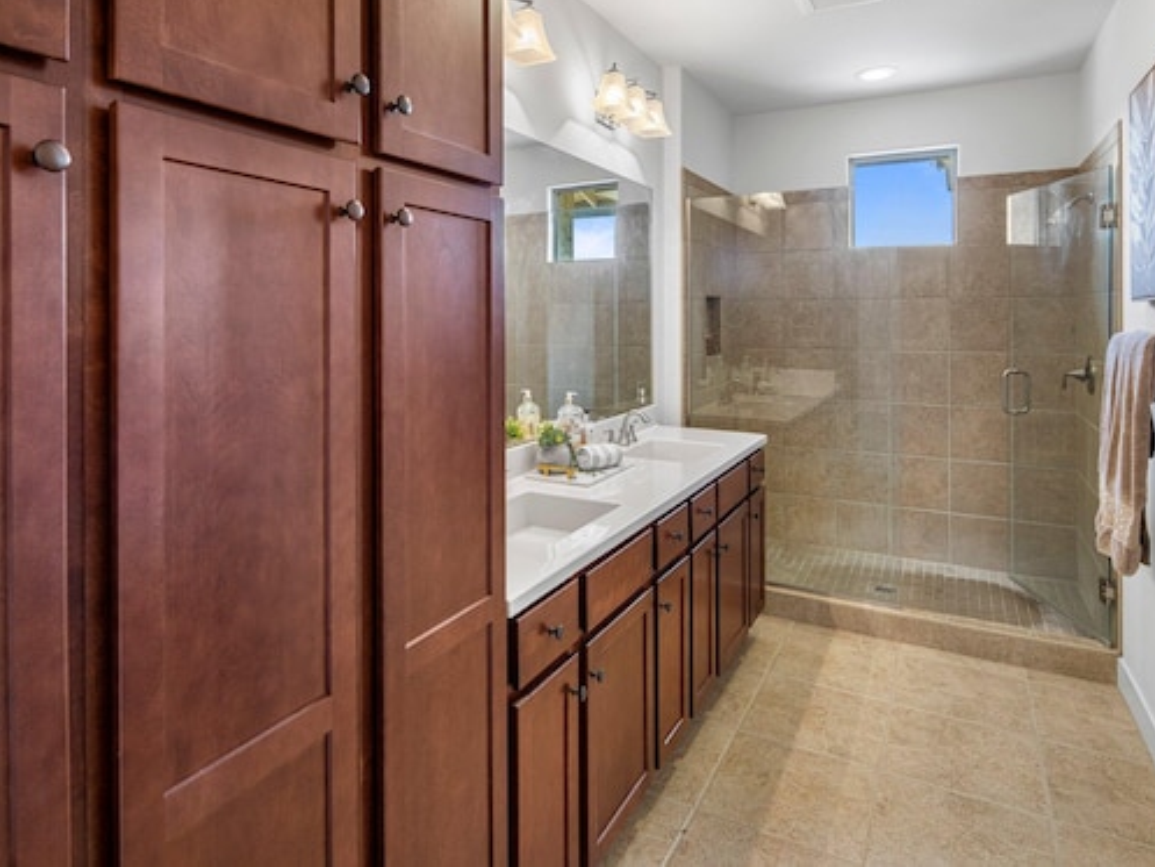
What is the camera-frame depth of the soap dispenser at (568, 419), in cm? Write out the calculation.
Edge pixels: (573, 391), (573, 446)
Real size across the line of sight ~ 19.4 cm
Apparent size = 446 - 391 = 55 px
Focal length ~ 730 px
Distance from the camera = focal length * real size / apparent size = 730 * 19.4 / 55 = 257.5 cm
